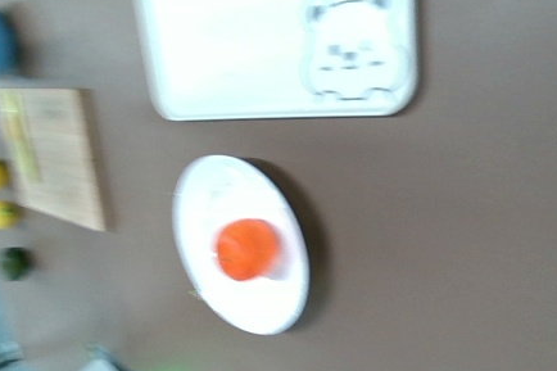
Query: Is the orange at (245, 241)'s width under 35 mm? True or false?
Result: False
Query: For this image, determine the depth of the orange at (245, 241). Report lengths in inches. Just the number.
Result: 21.8
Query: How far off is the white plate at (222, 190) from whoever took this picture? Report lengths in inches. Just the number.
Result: 24.1
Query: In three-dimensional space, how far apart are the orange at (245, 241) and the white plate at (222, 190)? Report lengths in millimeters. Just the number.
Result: 94
